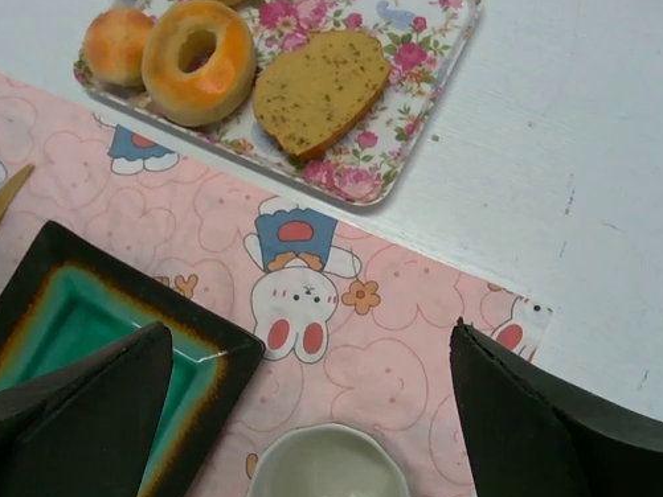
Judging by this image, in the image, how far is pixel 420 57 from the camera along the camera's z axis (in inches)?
16.66

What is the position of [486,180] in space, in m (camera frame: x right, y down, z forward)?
(0.117, -0.051, 0.395)

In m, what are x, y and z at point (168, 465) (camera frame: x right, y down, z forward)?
(-0.114, 0.152, 0.353)

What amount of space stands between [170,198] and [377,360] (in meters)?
0.210

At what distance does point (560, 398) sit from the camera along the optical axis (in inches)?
3.60

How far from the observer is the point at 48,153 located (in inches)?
17.57

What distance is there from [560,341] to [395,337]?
0.379ft

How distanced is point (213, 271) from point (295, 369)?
100mm

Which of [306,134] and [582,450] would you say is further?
[306,134]

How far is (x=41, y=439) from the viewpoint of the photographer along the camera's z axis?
77mm

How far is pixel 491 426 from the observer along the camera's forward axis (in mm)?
113

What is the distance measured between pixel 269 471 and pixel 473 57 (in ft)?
1.128

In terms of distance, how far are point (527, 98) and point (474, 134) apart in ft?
0.165

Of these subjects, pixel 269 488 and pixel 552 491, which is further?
pixel 269 488

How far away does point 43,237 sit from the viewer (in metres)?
0.399

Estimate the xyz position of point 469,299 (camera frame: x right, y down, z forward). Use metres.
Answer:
(0.099, 0.037, 0.372)

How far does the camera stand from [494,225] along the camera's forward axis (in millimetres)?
385

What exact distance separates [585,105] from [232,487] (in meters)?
0.386

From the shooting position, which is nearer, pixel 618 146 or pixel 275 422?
pixel 275 422

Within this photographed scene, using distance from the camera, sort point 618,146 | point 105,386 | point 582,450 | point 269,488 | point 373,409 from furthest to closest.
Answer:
point 618,146
point 373,409
point 269,488
point 105,386
point 582,450

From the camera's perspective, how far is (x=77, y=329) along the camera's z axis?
0.393 meters

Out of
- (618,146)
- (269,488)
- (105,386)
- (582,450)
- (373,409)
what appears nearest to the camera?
(582,450)

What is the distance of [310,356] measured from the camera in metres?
0.373
